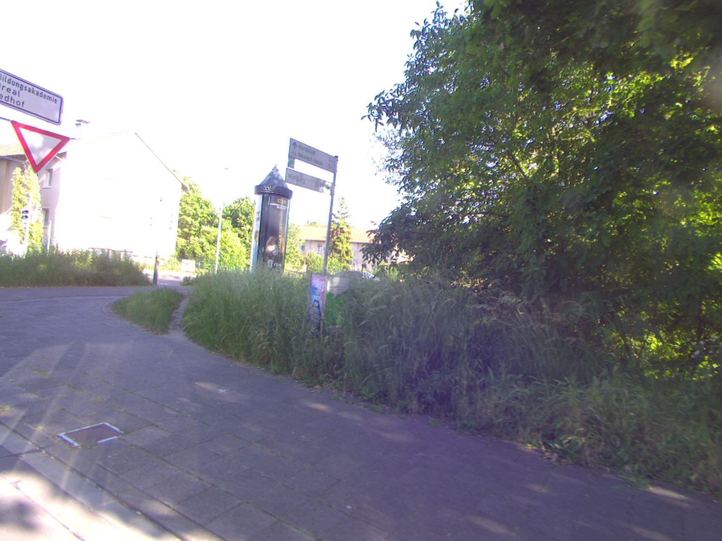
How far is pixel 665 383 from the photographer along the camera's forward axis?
4.78 metres

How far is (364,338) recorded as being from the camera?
6.58 meters

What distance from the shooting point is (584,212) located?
5853 mm

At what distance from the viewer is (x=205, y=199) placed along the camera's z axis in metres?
62.6

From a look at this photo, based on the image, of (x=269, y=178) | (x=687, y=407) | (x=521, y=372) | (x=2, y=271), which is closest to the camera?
(x=687, y=407)

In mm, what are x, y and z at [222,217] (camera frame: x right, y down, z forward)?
(-12628, -4698, 41750)

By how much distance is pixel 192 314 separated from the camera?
28.7 ft

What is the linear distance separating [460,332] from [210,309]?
435cm

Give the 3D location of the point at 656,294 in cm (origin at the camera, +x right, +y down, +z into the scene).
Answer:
(404, 32, 584)

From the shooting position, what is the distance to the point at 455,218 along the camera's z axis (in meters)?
9.59

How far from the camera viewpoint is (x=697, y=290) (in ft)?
18.0

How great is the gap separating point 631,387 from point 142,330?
739 cm

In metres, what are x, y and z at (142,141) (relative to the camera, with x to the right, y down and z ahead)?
(-17.46, -9.91, 37.22)

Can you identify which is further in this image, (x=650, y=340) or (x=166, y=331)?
(x=166, y=331)

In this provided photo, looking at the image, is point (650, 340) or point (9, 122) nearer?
point (650, 340)

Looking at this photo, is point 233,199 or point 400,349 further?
point 233,199

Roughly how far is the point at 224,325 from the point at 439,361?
336 centimetres

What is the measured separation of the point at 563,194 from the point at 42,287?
1242 centimetres

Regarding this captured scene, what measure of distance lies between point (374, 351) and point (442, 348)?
94 centimetres

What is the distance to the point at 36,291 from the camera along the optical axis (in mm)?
10896

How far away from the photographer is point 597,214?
5637 millimetres

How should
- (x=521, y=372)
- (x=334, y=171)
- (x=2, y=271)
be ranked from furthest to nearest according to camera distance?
(x=2, y=271)
(x=334, y=171)
(x=521, y=372)

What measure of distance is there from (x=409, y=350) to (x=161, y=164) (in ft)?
127
